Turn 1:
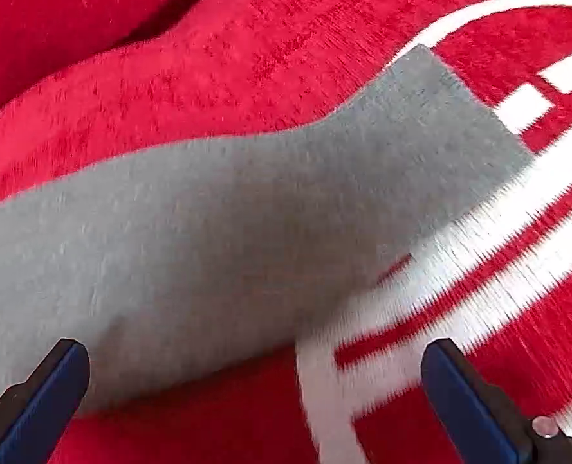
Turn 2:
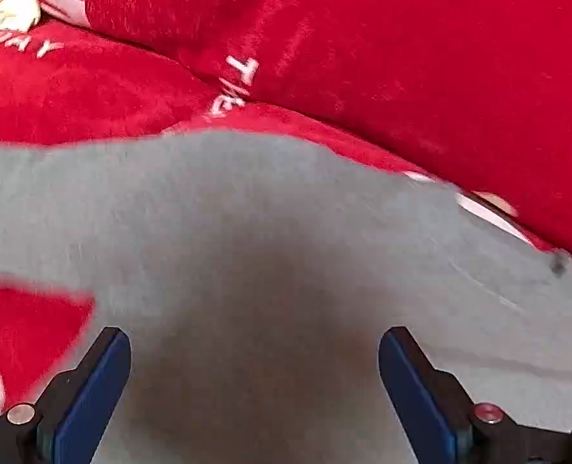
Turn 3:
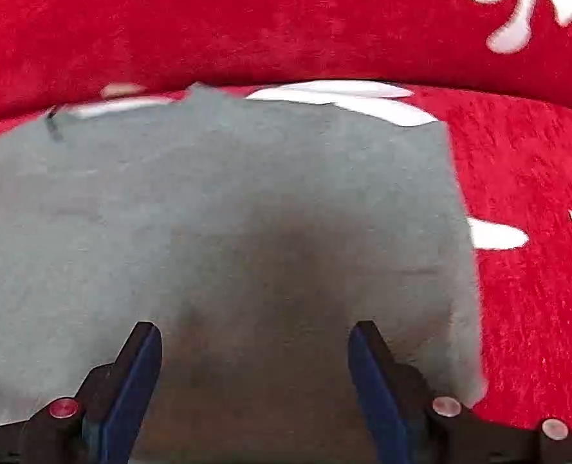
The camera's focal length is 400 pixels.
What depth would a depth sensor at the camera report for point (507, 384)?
Roughly 5.5 inches
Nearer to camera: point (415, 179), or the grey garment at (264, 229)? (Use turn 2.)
The grey garment at (264, 229)
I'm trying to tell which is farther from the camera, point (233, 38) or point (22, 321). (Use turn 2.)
Point (233, 38)
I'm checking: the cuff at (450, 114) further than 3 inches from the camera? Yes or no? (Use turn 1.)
Yes
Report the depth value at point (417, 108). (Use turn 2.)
Roughly 10.7 inches
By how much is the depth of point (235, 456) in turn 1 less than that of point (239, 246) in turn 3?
3.2 inches
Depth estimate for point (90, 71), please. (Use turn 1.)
Roughly 10.0 inches
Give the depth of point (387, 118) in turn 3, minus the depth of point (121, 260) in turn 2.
2.2 inches
